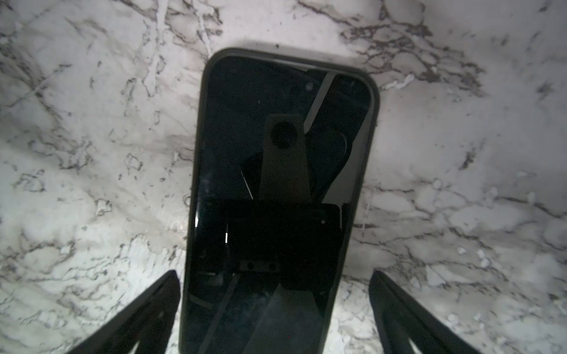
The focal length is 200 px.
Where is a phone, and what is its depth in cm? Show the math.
Pixel: (288, 189)
Edge pixels: (191, 199), (353, 216)
Apparent span = √((353 − 191)² + (216 − 199)²) = 163 px
Actual span ≈ 8.0 cm
Distance = focal length × actual span / apparent span = 200 × 8.0 / 163 = 9.8 cm
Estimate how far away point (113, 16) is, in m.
0.090
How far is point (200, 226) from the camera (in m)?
0.098
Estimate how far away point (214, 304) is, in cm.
10.4
